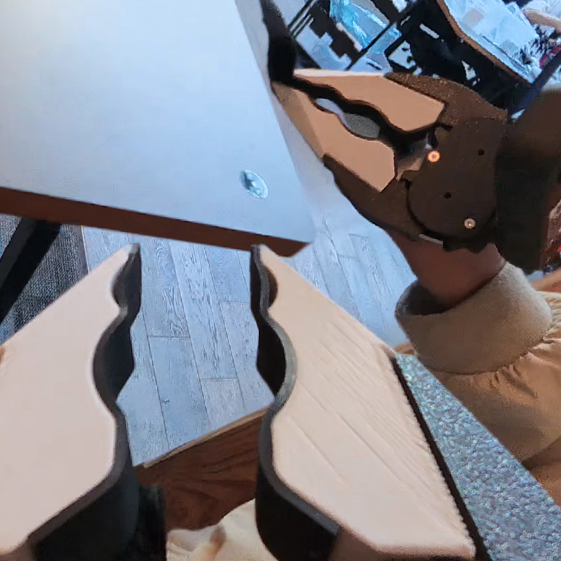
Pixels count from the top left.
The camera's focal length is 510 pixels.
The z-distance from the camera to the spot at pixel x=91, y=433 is seven centimetres.
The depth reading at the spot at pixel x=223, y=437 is eighty-eight centimetres.
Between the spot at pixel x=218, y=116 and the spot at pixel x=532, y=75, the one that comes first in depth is the spot at pixel x=218, y=116.
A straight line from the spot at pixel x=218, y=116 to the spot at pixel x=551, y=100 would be thirty-nine centimetres long.
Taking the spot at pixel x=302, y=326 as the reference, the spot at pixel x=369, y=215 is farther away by twenty-one centimetres.
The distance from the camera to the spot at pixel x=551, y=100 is twenty-two centimetres.
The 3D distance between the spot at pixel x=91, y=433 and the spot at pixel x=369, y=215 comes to twenty-six centimetres.
